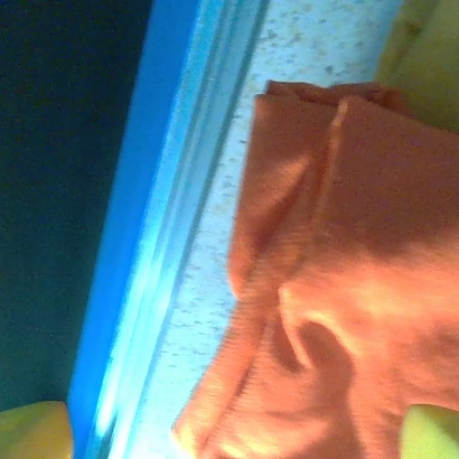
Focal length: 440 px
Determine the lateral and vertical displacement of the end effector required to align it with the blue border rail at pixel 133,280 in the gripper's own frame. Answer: left 2.4 in / down 2.1 in
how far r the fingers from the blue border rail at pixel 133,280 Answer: 7.2 in
